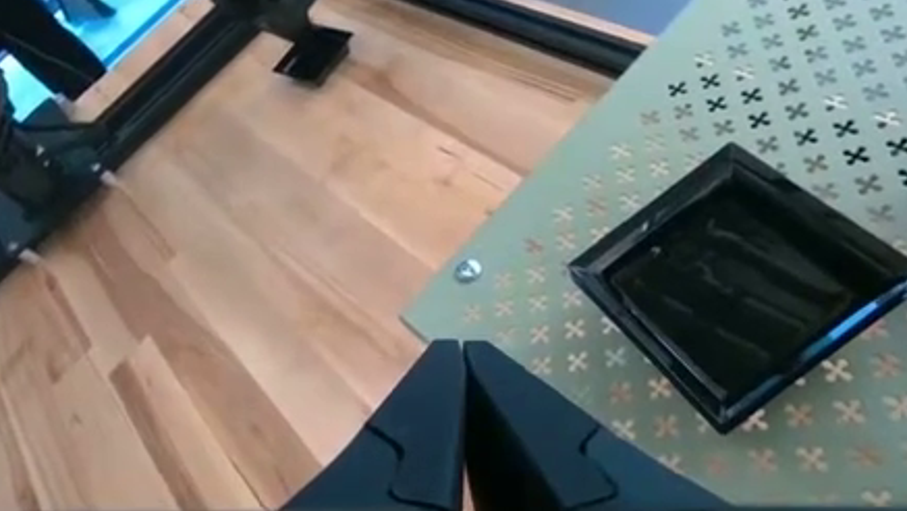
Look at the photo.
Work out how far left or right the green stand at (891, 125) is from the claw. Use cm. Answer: Around 13.9 centimetres to the right.
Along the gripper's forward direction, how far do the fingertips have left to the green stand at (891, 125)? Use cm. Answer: 11.0 centimetres forward.
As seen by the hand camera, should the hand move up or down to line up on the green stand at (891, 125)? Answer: The gripper should go up.
